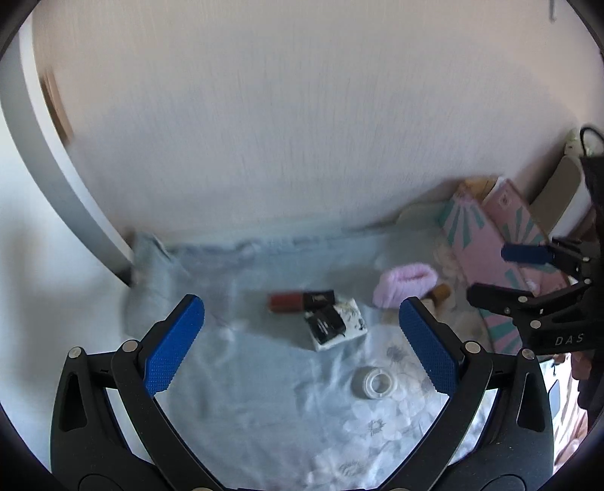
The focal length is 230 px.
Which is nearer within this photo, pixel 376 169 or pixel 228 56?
pixel 228 56

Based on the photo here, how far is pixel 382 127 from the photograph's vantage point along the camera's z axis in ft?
0.767

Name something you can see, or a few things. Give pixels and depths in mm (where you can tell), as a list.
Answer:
- pink fluffy scrunchie (406, 283): 280 mm
- clear round jar (374, 383)
- small white patterned box (336, 321): 253 mm
- pale blue flowered cloth (242, 378): 235 mm
- pale wall (302, 113): 209 mm

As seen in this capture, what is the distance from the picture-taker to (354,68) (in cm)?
17.7

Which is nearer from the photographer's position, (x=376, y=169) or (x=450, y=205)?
(x=376, y=169)

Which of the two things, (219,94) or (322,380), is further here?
(322,380)

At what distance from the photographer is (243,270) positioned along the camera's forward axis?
0.320 metres

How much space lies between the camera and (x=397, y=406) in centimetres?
21.7

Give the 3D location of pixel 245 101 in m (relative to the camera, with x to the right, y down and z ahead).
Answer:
(-0.052, -0.125, 0.187)

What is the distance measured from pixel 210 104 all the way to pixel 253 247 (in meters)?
0.211

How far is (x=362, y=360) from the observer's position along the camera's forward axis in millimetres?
255

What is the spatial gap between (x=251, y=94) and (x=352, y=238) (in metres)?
0.255

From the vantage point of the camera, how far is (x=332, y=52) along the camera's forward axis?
162 millimetres

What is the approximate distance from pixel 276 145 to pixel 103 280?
261 millimetres

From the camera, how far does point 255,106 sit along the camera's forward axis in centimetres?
19.3

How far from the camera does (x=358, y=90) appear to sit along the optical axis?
0.642ft

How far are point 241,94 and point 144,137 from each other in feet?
0.359

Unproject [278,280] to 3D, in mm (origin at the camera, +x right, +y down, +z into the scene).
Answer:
(-32, 60, 316)
